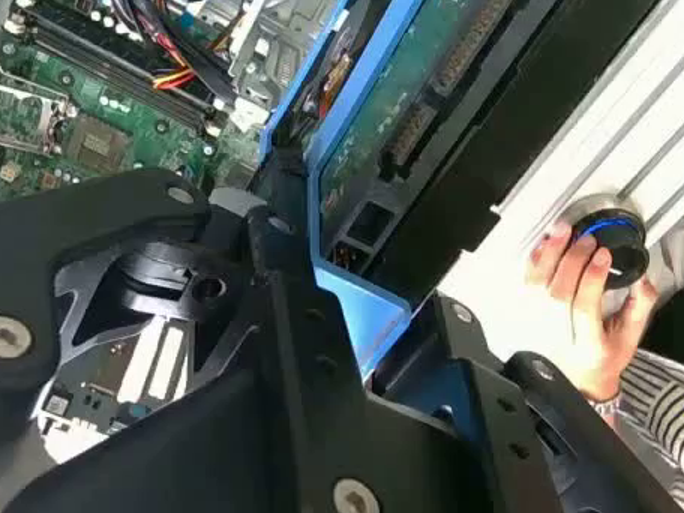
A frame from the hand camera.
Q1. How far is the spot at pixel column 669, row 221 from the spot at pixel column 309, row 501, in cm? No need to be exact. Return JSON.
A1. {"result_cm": 55}

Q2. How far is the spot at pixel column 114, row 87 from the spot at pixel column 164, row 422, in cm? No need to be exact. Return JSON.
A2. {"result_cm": 40}

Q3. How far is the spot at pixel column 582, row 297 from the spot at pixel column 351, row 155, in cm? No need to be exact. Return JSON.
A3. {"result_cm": 39}

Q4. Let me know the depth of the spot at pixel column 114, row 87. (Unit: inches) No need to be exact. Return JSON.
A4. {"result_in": 16}

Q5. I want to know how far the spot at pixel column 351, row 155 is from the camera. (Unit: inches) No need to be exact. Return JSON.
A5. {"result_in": 5}

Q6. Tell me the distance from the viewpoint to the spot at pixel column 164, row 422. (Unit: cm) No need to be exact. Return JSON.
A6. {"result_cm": 7}

